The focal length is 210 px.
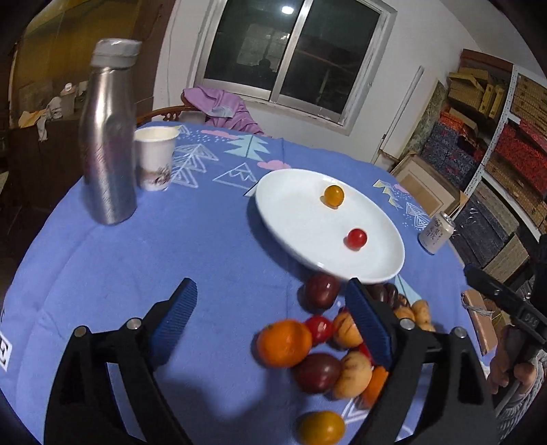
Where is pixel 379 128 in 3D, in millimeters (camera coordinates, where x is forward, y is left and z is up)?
(1308, -826, 733)

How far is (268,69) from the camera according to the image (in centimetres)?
114.0

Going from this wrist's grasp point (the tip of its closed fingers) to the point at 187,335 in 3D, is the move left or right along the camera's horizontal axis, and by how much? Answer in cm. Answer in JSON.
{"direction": "left", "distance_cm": 7.3}

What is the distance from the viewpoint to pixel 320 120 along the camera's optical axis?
1319mm

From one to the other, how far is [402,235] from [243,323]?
398 millimetres

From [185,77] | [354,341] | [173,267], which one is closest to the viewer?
[354,341]

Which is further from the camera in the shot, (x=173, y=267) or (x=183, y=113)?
(x=183, y=113)

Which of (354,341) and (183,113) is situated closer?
(354,341)

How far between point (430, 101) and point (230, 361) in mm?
1907

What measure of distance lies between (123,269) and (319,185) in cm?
35.5

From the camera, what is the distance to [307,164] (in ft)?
1.629

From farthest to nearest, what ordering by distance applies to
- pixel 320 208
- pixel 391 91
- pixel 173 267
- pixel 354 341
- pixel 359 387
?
pixel 391 91 > pixel 320 208 > pixel 173 267 > pixel 354 341 > pixel 359 387

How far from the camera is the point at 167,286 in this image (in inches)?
7.24

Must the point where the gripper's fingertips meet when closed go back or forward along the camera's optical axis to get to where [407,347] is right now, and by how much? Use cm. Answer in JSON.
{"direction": "back", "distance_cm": 7.8}

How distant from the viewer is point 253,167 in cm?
41.1

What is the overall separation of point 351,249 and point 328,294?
0.128m

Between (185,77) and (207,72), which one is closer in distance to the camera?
(185,77)

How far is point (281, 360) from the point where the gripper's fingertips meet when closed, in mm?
70

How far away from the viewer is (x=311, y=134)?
4.435 feet

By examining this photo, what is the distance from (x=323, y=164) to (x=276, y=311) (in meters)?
0.442

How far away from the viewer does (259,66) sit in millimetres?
1124

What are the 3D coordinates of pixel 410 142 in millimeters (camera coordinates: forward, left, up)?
(1336, -1143, 674)

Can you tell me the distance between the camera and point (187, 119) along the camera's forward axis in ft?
3.621

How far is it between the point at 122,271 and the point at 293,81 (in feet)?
4.880

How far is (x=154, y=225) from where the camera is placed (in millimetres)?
236

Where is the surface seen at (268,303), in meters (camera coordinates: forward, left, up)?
(0.207, 0.002, -0.080)

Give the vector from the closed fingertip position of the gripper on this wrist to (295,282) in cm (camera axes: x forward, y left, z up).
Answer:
(10.6, -2.9, -3.1)
